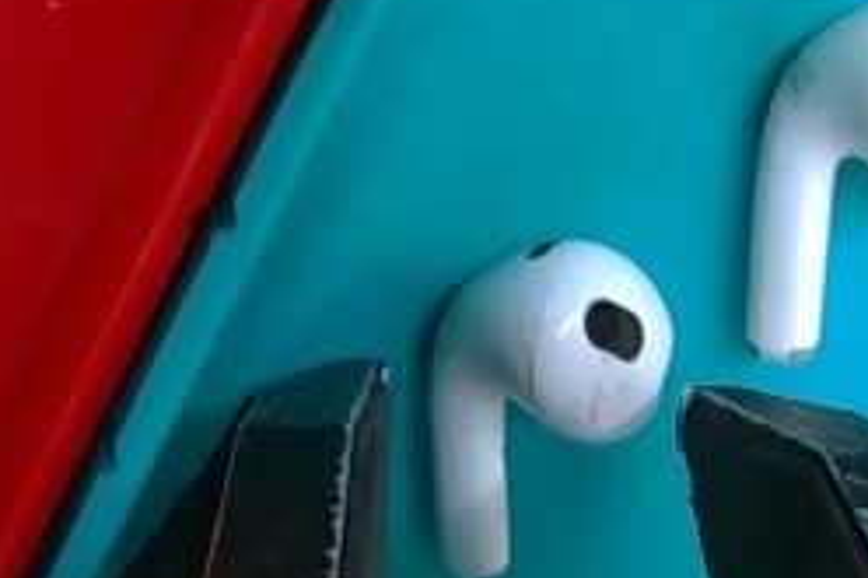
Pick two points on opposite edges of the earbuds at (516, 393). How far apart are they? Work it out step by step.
True size ≈ 2.2 cm
Edges: (435, 477), (638, 269)
Size in the image = sqrt((638 - 435)^2 + (477 - 269)^2) = 291 px
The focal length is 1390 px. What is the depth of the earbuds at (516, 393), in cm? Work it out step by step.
Depth = focal length * true size / size in the image = 1390 * 2.2 / 291 = 10.5 cm
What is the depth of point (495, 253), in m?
0.109
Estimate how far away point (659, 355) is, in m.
0.104
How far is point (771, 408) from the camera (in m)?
0.089
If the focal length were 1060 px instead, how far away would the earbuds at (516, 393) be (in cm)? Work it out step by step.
Depth = focal length * true size / size in the image = 1060 * 2.2 / 291 = 8.0 cm
